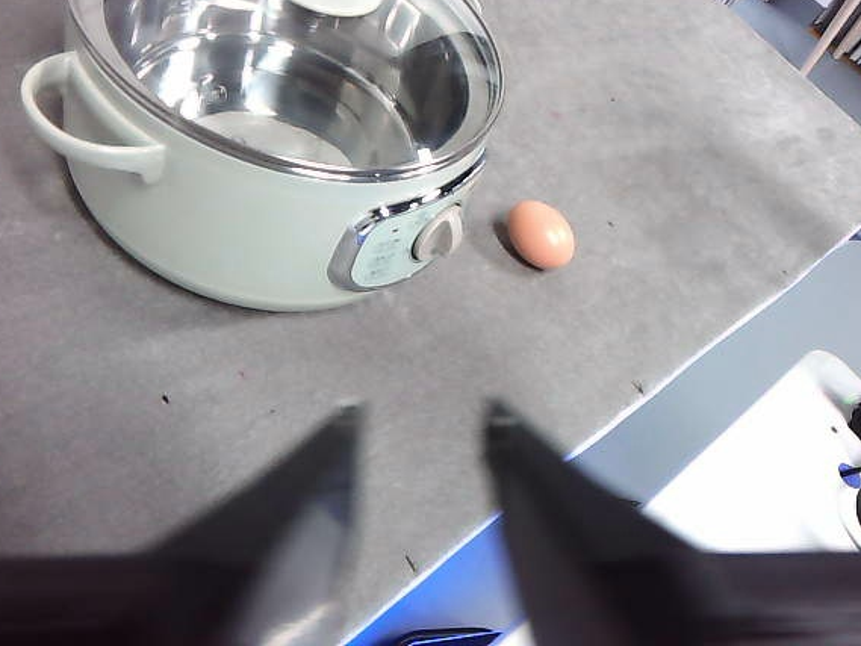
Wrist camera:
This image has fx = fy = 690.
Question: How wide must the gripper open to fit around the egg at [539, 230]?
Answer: 1.8 inches

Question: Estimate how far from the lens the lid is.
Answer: 19.0 inches

